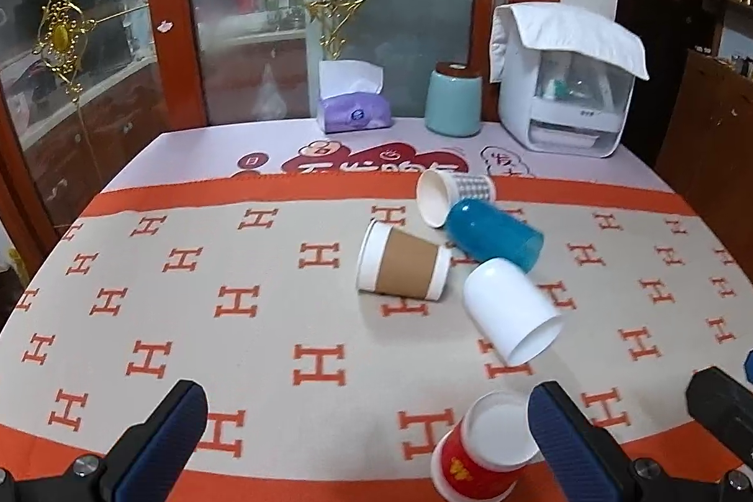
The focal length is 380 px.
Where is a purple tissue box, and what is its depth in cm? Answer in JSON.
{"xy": [352, 106], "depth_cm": 68.1}
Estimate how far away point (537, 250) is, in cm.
40.1
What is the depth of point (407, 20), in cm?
66.2
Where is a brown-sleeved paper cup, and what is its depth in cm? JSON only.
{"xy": [405, 269], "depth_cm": 35.7}
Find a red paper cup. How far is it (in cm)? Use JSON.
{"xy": [473, 455], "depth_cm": 20.4}
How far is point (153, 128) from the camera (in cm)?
85.8
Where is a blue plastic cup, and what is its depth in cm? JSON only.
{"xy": [495, 235], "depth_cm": 38.9}
